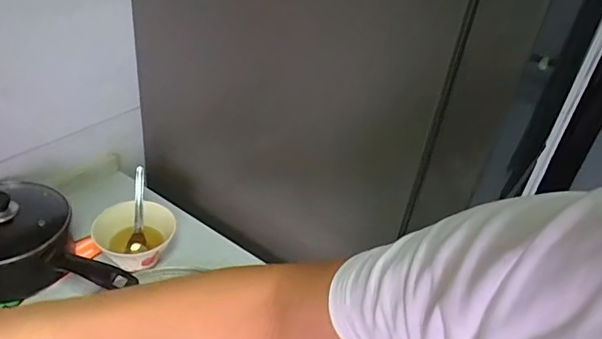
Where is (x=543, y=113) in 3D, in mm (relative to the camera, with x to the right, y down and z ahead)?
(641, -147, 1289)

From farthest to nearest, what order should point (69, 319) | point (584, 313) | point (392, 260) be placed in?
point (69, 319), point (392, 260), point (584, 313)

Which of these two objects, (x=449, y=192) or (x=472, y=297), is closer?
(x=472, y=297)

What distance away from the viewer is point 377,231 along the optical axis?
2.851ft

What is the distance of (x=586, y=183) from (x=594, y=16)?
19.85 inches

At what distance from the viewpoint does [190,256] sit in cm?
82.7

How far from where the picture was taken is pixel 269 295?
386 millimetres

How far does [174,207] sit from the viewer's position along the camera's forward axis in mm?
913

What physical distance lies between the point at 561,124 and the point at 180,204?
1030 millimetres

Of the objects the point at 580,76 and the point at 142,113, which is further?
the point at 580,76

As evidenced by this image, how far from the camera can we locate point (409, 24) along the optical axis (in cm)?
53.7

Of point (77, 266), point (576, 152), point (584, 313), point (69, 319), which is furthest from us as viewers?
point (576, 152)

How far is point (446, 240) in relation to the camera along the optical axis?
0.267 meters

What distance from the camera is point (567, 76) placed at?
1243 millimetres

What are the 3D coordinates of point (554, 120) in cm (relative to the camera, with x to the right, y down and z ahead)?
(68.1, -13.2, 131.2)

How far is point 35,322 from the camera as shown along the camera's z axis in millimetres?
369

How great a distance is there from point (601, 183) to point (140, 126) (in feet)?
4.049

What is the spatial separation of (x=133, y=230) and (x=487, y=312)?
68.6 cm

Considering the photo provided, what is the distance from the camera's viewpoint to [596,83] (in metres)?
1.288

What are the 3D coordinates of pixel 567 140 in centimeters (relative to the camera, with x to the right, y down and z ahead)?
(75.0, -8.3, 137.3)

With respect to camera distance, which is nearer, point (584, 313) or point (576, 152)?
point (584, 313)

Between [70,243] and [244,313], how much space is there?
0.540m

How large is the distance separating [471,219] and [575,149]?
52.47 inches
